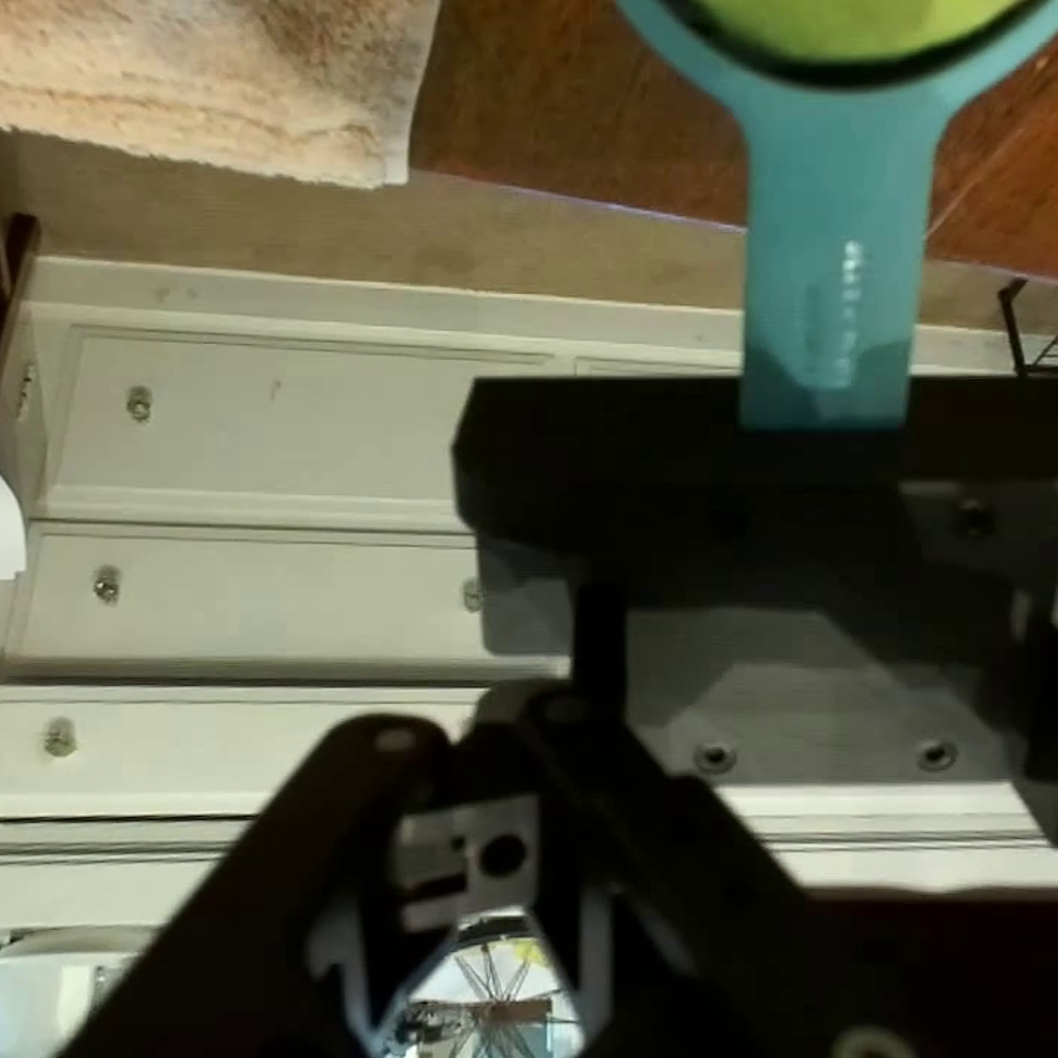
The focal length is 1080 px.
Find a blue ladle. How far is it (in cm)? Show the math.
Pixel: (844, 122)
Edges: (849, 66), (849, 428)
Size in the image = 428 − 66 = 362 px
Real size ≈ 4.5 cm
Distance from the camera = focal length × real size / size in the image = 1080 × 4.5 / 362 = 13.4 cm
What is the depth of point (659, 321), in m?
1.546
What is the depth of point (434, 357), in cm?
145.3
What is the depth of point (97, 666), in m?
1.216
